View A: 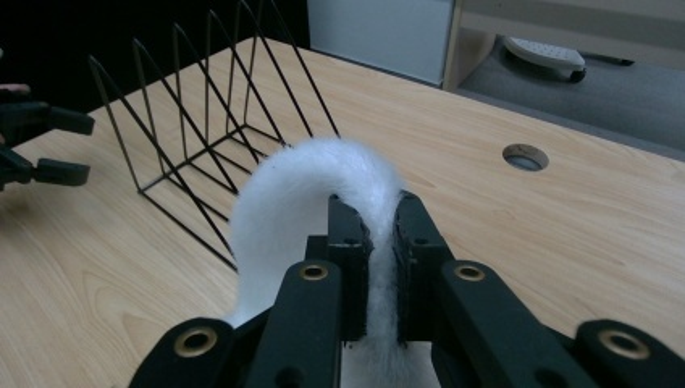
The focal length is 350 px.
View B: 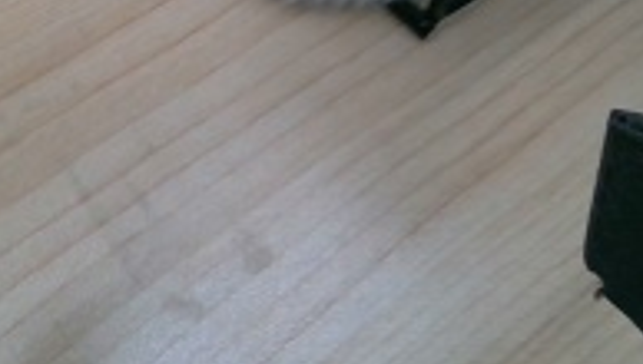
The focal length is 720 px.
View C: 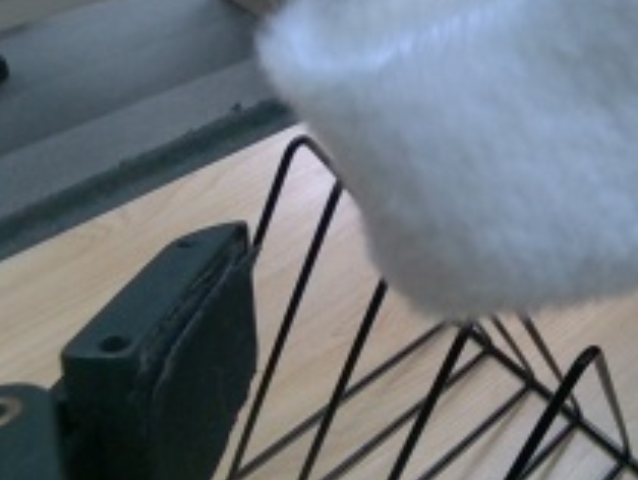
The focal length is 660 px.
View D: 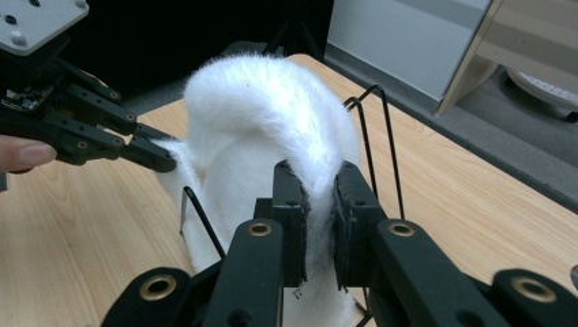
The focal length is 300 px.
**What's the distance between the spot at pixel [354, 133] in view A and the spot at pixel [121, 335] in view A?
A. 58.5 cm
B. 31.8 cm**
B.

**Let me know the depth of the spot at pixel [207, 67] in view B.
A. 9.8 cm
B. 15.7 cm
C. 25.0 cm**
B.

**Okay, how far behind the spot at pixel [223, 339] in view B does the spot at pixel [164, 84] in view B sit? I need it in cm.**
2.1 cm

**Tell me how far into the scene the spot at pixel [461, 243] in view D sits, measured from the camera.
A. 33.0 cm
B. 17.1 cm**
A.

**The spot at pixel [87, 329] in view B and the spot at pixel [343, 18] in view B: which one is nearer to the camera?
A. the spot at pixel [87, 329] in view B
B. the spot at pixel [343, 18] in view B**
A.

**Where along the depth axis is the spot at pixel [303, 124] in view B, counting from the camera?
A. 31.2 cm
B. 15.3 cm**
B.

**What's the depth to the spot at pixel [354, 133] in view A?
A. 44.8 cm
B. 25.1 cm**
A.

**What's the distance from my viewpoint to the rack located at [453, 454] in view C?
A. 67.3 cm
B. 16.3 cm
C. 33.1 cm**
C.

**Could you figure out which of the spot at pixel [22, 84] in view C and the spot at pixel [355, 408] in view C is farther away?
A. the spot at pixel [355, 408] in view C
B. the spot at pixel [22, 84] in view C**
B.

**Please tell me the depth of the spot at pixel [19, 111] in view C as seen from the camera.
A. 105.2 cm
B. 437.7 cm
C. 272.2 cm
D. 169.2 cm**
D.

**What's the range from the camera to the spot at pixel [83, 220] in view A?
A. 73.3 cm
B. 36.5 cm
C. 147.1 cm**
B.

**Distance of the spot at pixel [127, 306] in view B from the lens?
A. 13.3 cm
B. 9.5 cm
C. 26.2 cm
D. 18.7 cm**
A.

